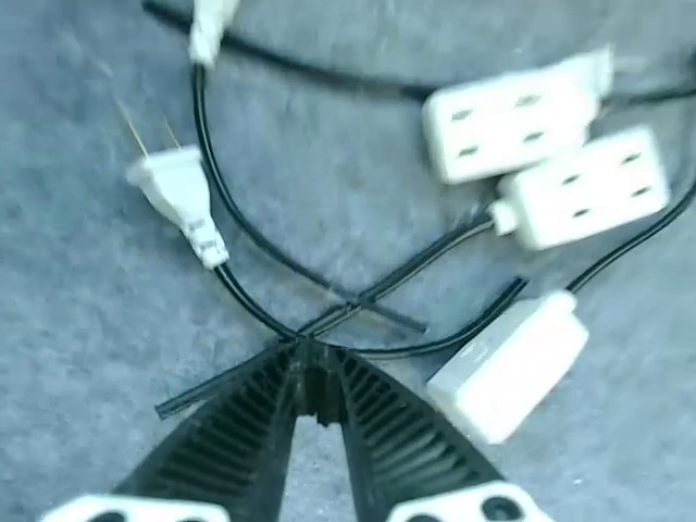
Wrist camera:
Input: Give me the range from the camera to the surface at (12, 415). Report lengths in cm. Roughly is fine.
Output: 16 cm
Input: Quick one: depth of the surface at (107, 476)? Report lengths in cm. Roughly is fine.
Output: 16 cm
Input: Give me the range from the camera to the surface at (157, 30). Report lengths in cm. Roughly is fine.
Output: 17 cm
